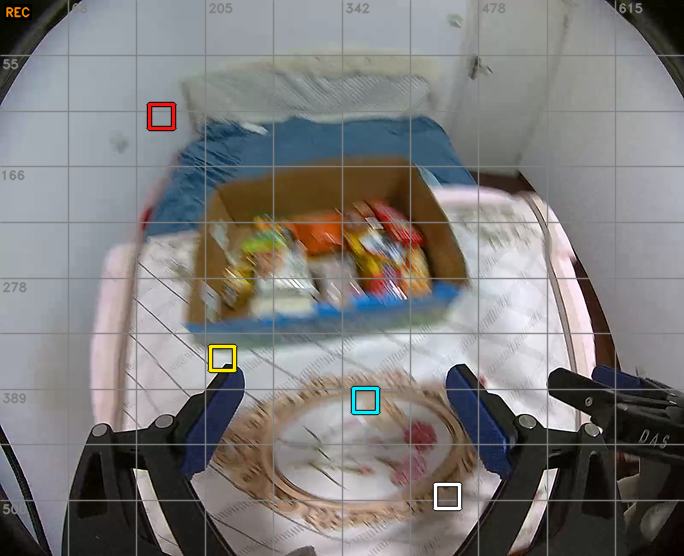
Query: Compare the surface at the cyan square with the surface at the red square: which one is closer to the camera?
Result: surface at the cyan square
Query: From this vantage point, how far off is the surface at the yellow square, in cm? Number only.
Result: 34.3
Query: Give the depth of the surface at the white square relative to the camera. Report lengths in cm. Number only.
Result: 22.3
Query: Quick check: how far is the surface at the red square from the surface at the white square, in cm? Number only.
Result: 163.9
